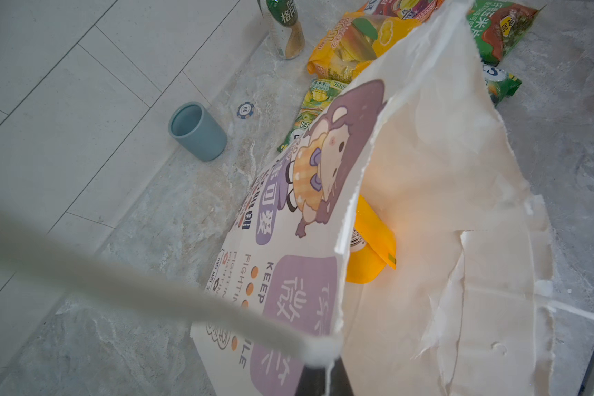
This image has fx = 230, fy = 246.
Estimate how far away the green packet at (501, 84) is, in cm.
32.6
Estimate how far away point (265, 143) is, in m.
0.452
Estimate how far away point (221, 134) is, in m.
0.456
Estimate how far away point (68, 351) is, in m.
0.408
